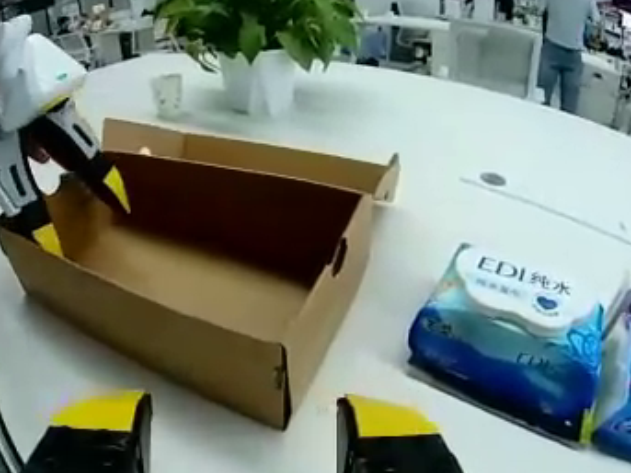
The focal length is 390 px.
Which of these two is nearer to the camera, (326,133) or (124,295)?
(124,295)

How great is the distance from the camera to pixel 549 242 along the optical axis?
0.393 meters

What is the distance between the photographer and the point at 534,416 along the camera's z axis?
220 millimetres

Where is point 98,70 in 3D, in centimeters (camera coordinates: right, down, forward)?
(-91.6, -72.4, 138.0)

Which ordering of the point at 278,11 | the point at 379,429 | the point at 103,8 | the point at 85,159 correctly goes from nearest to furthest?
the point at 379,429 → the point at 85,159 → the point at 278,11 → the point at 103,8

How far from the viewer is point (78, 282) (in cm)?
22.9

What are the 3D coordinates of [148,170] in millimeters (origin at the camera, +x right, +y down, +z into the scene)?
(-165, -66, 357)

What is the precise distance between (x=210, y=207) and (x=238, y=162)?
154mm

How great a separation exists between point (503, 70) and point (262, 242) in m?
1.748

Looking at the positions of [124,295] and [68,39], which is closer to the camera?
[124,295]

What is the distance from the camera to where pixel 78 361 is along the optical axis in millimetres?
250

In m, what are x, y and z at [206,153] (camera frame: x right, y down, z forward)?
(-0.144, -0.111, 0.499)

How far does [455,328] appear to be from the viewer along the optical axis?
0.795 feet

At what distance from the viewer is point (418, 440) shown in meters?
0.083

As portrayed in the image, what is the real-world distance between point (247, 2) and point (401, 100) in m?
0.410

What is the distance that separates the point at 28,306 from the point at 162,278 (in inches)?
5.46

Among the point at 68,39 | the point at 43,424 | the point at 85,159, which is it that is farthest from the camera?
the point at 68,39

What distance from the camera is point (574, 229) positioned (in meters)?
0.413

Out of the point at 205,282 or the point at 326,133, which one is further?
the point at 326,133

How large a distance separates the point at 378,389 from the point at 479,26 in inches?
70.90

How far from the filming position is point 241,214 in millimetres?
339

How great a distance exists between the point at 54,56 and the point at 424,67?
4295 millimetres

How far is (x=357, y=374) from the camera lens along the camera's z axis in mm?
263
